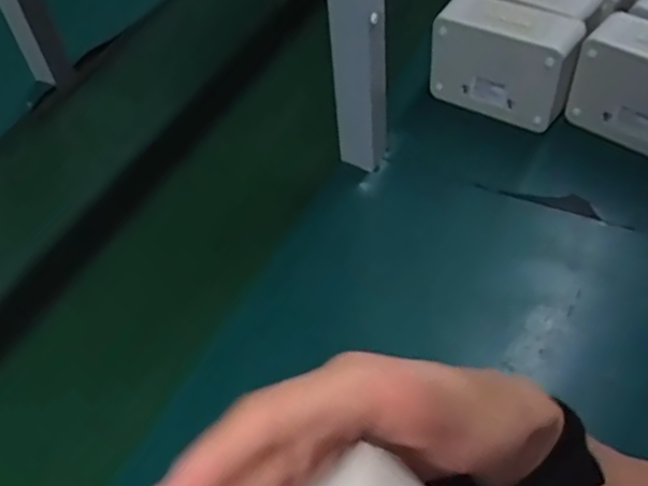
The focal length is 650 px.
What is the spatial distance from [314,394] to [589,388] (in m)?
0.379

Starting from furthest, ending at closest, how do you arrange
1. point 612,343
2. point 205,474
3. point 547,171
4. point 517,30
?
point 547,171 > point 517,30 > point 612,343 > point 205,474

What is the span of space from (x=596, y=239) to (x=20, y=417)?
1.966 ft

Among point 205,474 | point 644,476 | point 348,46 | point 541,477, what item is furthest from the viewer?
point 348,46

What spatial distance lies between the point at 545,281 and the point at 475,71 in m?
0.246

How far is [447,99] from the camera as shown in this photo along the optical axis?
0.741 m

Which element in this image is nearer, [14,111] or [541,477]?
[541,477]

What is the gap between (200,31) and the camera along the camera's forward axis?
749 millimetres

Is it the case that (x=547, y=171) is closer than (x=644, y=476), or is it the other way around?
(x=644, y=476)

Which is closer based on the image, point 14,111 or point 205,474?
point 205,474

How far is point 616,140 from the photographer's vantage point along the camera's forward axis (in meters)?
0.670

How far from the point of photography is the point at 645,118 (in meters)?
0.635

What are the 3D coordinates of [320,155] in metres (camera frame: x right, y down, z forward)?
(-0.004, -0.095, 0.714)

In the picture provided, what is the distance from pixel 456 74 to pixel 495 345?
31.3 cm

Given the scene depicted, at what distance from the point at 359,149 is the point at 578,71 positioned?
23.8 cm

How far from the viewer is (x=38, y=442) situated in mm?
662

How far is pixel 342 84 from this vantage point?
0.617 metres

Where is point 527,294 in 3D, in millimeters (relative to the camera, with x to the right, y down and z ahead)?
(173, 44, 563)

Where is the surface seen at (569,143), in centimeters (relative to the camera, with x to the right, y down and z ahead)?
(26.0, -10.5, 71.3)

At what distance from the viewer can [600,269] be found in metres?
0.577

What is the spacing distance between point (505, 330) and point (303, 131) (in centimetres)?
31.1

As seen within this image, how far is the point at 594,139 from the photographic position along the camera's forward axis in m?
0.690

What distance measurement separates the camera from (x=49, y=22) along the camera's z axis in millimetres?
800
